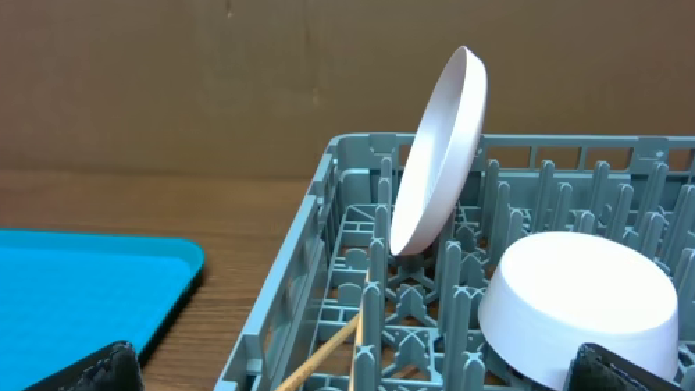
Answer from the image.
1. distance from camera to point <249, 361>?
It's roughly 21.9 cm from the lens.
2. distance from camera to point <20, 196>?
It's roughly 63.0 cm from the lens.
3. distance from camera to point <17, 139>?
It's roughly 70.4 cm from the lens.
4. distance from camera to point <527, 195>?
It's roughly 48.9 cm from the lens.
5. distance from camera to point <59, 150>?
It's roughly 69.8 cm from the lens.
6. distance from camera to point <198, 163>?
It's roughly 66.5 cm from the lens.
